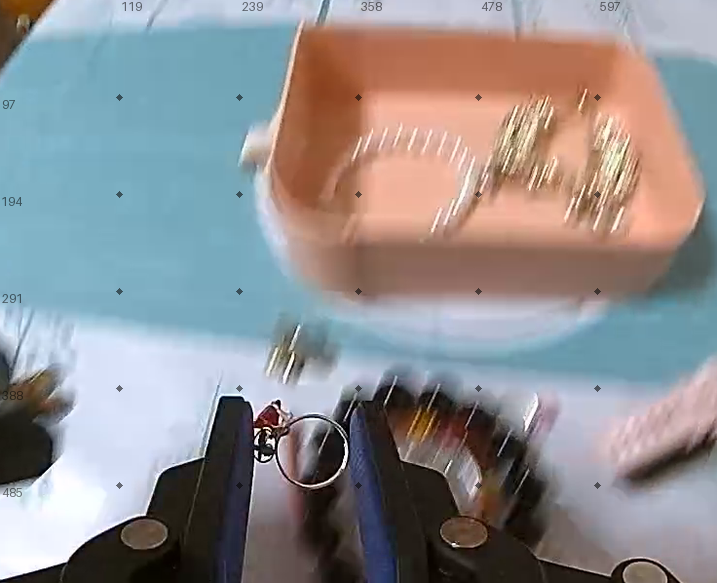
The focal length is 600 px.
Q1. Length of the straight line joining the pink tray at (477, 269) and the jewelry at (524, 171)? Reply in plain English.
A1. Just about 6.9 centimetres.

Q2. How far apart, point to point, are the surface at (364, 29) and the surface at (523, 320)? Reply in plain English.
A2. Best guess: 16.4 centimetres.

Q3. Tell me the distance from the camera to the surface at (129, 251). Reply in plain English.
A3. Roughly 26.3 centimetres.

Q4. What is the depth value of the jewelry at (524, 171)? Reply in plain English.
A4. Close to 27.3 centimetres.

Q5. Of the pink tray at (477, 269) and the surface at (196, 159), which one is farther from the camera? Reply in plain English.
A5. The surface at (196, 159).

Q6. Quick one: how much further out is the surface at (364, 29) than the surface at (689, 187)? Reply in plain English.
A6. Estimated 7.3 centimetres.

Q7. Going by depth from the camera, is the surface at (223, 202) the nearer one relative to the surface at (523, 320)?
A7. No

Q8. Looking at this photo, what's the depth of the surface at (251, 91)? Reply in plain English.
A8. Somewhere near 31.9 centimetres.

